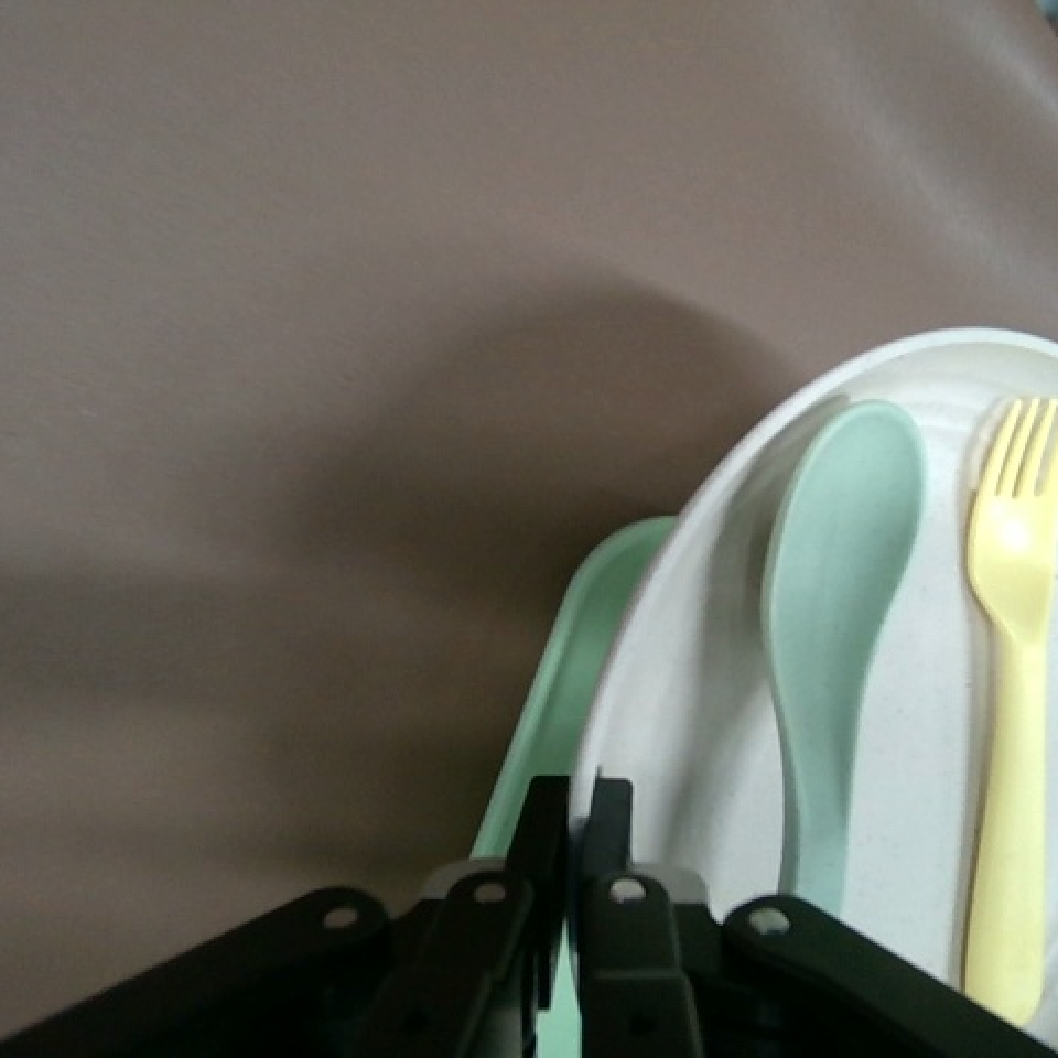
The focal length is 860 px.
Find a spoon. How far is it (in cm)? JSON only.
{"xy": [849, 516], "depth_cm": 16.6}
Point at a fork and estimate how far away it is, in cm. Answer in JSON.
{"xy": [1019, 486], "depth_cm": 19.3}
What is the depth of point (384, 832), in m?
0.236
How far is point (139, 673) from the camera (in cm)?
20.2
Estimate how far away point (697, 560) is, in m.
0.161
